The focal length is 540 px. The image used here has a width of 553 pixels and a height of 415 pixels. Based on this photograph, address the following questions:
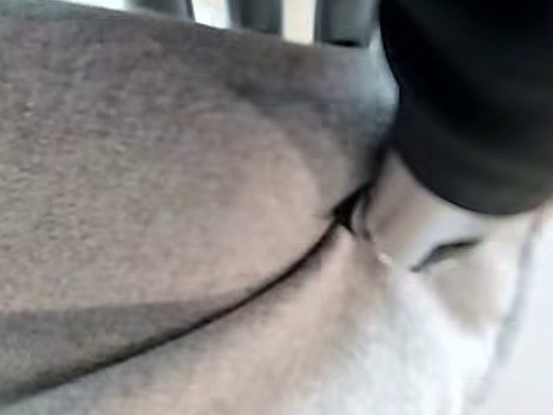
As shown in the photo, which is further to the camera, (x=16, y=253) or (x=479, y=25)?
(x=16, y=253)

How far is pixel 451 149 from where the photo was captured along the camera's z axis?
0.074 meters

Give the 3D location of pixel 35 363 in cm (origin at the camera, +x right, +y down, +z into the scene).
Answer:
(-3.3, 2.2, 8.3)

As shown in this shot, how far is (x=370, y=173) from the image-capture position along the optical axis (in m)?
0.099

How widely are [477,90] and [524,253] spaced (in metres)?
0.064

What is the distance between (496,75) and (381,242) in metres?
0.050

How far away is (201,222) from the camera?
8.9cm

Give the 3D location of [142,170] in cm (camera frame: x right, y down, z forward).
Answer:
(-2.0, -0.6, 8.4)

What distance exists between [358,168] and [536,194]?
31mm

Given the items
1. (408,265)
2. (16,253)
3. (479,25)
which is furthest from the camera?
(408,265)

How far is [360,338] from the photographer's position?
10.3 centimetres

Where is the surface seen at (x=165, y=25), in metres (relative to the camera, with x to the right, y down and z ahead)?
(-0.017, -0.029, 0.086)

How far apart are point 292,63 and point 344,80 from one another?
1.0 cm

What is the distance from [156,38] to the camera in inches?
3.36

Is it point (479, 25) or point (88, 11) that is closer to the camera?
point (479, 25)

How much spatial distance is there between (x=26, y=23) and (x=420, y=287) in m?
0.082

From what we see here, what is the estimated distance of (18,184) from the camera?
7.7cm

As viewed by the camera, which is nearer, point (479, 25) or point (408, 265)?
point (479, 25)

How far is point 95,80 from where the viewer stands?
8.2 centimetres

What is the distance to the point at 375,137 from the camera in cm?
9.7

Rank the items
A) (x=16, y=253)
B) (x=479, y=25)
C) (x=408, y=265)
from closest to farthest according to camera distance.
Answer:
1. (x=479, y=25)
2. (x=16, y=253)
3. (x=408, y=265)

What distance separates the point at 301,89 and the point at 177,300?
0.041m

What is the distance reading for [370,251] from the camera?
0.106 meters
